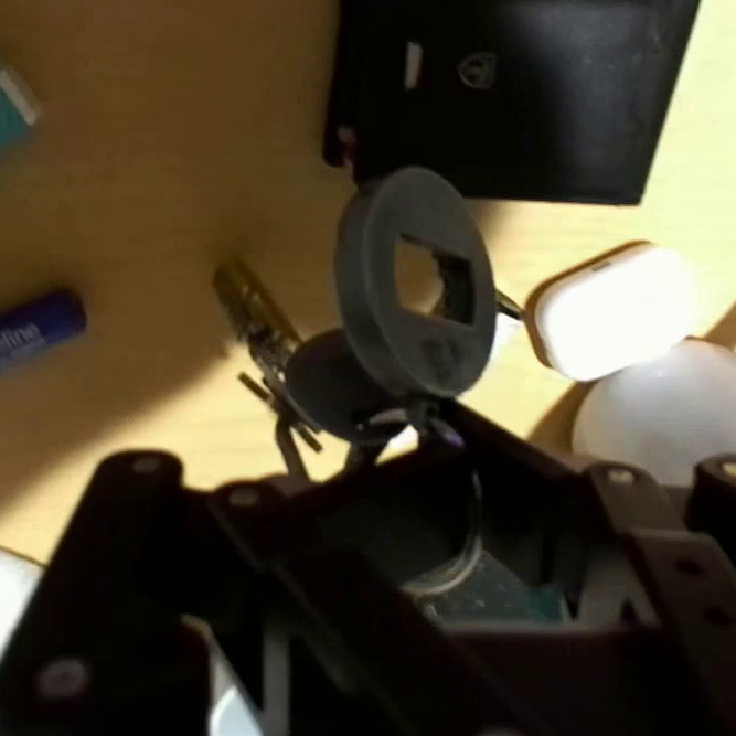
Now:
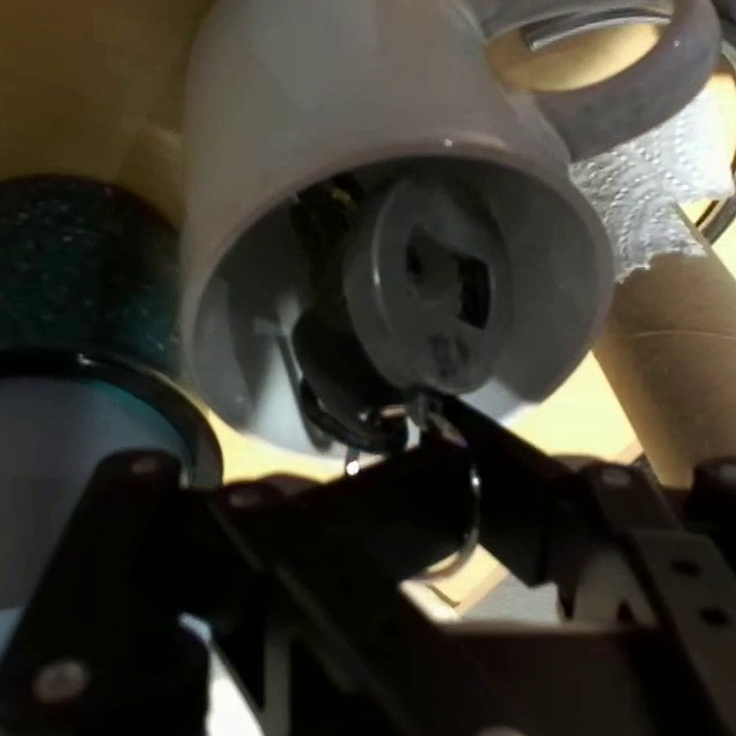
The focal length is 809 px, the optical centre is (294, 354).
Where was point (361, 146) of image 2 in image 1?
out of view
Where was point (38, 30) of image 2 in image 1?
hidden
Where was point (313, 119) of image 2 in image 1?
out of view
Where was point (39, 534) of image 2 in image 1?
out of view
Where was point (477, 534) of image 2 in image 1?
on the gripper
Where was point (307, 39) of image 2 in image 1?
[696, 438]
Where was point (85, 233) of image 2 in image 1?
hidden
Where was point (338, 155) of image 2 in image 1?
out of view
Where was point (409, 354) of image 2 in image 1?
moved
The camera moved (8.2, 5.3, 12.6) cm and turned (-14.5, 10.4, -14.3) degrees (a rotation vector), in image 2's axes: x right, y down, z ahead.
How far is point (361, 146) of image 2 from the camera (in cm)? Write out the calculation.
Same point in image 1: out of view, so can't triangulate
Depth by eye ≈ 14.2 cm
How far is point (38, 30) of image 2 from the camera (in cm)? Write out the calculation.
Same point in image 1: hidden, so can't triangulate
Depth by eye ≈ 23.4 cm
